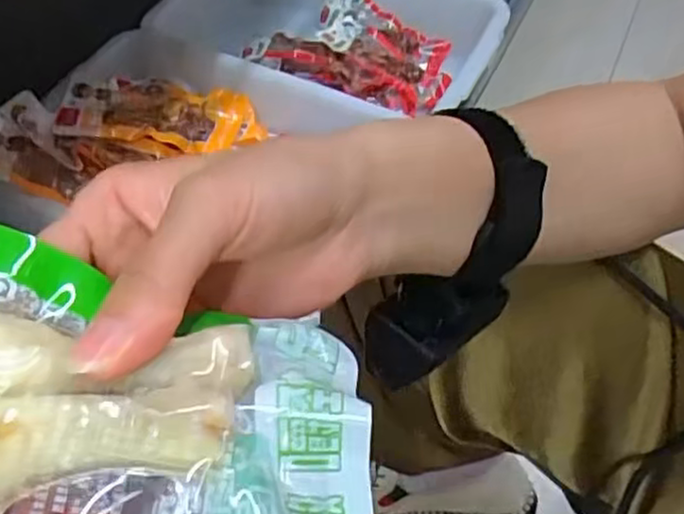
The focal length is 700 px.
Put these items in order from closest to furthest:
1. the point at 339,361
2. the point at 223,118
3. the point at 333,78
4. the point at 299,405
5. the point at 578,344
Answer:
the point at 299,405
the point at 339,361
the point at 578,344
the point at 223,118
the point at 333,78

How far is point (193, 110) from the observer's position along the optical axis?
0.732m

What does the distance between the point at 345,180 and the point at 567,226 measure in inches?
5.09

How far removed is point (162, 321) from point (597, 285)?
249 millimetres

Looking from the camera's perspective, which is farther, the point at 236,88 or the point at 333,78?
the point at 333,78

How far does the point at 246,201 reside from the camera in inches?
7.87

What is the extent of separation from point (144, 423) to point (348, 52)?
30.72 inches

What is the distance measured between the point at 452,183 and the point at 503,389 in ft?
0.537

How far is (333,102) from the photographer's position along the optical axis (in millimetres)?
756

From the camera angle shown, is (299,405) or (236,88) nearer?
(299,405)

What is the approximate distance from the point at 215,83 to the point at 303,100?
10.3cm

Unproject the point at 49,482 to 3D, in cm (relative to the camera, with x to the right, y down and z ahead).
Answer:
(-6.7, 5.1, 15.9)

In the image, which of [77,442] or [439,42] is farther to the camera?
[439,42]

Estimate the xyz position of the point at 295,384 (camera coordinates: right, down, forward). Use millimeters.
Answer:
(-14, 36, 200)

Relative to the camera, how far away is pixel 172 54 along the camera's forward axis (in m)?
0.793

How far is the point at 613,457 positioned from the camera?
407 mm

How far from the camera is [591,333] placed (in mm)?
362

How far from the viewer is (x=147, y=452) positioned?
0.174 m

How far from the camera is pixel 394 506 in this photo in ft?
2.307

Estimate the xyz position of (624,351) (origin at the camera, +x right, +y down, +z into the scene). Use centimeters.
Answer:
(14.1, 4.6, 36.7)

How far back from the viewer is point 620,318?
1.195ft

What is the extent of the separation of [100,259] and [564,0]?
138.0cm

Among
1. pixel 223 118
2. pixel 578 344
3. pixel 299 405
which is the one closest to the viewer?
pixel 299 405
